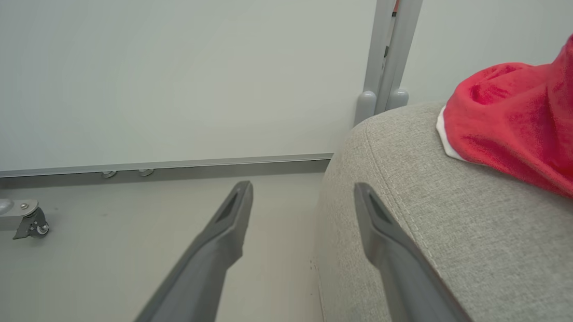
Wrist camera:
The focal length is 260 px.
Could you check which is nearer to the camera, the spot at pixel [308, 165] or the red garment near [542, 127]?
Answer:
red garment near [542, 127]
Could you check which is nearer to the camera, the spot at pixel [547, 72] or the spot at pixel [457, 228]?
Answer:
spot at pixel [457, 228]
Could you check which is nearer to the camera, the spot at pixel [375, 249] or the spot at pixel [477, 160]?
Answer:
spot at pixel [375, 249]
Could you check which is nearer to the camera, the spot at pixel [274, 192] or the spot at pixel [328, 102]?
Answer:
spot at pixel [328, 102]
